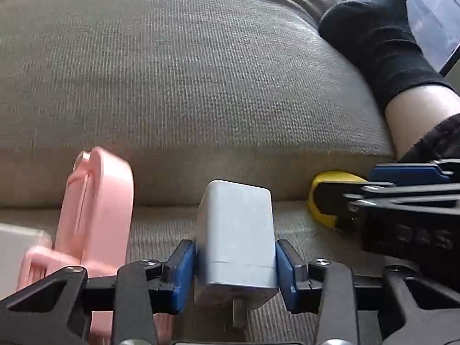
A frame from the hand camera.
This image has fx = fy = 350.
If a tool must reach the white charger block at x=233, y=231 from the side facing the black sock at x=372, y=31, is that left or right, from the camera's view? Answer: right
From the camera's viewpoint, should the white charger block at x=233, y=231 be moved right or left to close the sideways gap to the black sock at x=372, y=31? Answer: right
Rebuilding this photo as paper cutout layers, should the white charger block at x=233, y=231 be placed behind the black sock at x=372, y=31? Answer: no
